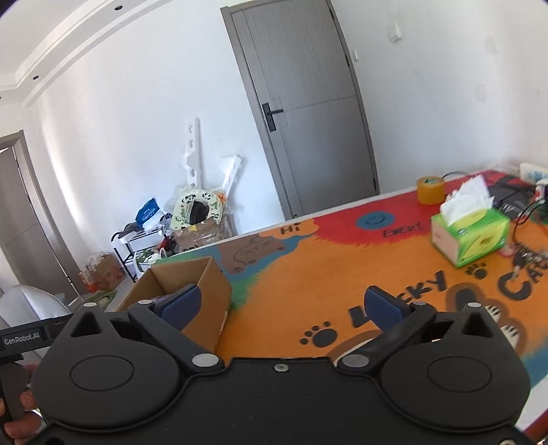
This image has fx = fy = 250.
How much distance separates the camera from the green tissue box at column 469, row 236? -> Roughly 32.7 centimeters from the viewpoint.
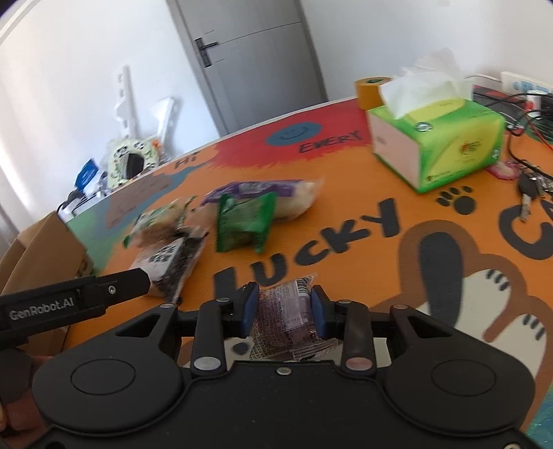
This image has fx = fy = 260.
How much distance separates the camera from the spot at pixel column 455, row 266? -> Roughly 15.5 centimeters from the viewpoint.
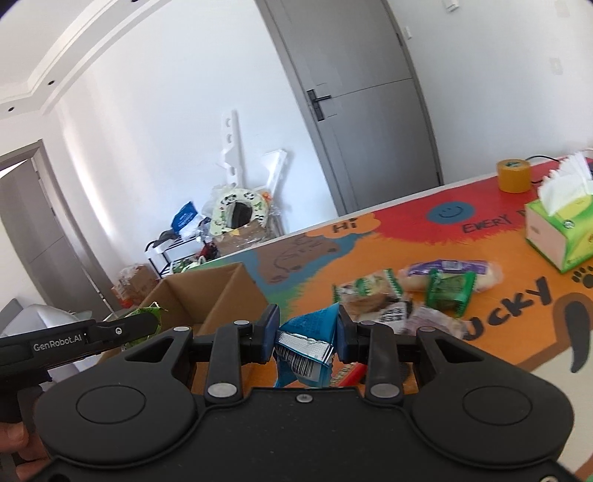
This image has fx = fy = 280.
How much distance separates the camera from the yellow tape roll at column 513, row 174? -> Roughly 41.7 centimeters from the viewpoint.
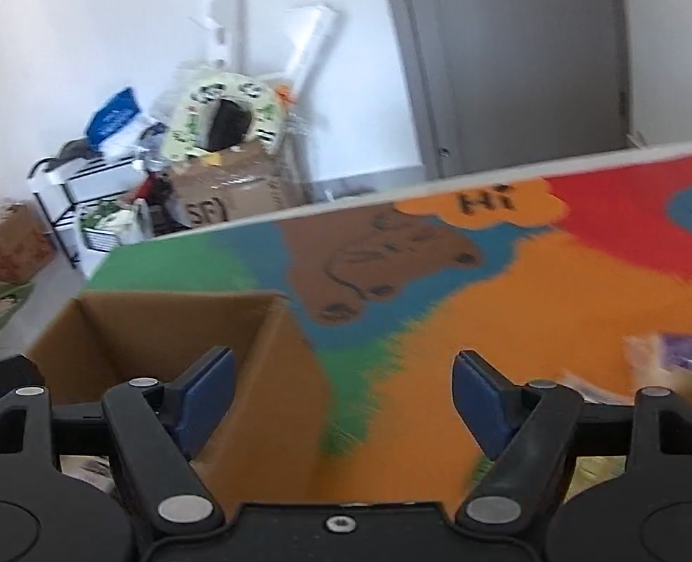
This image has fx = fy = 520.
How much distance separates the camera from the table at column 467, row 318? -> Roughly 36.8 centimeters from the viewpoint.
